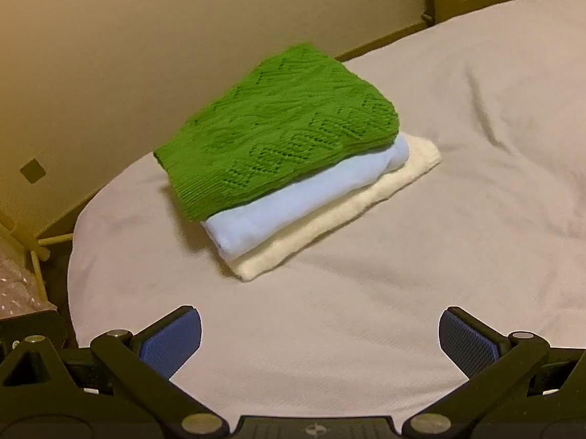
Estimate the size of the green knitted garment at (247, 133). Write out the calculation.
Real size ≈ 28.3 cm
Edge pixels: (163, 168), (370, 84)
Size in the image = √((370 − 163)² + (168 − 84)²) = 223 px
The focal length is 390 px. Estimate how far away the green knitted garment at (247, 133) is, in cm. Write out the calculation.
Depth = focal length × real size / size in the image = 390 × 28.3 / 223 = 49.5 cm
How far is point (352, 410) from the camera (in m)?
0.361
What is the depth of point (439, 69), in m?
0.635
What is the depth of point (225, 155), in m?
0.439
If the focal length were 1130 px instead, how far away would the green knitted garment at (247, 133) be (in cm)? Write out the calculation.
Depth = focal length × real size / size in the image = 1130 × 28.3 / 223 = 143.4 cm
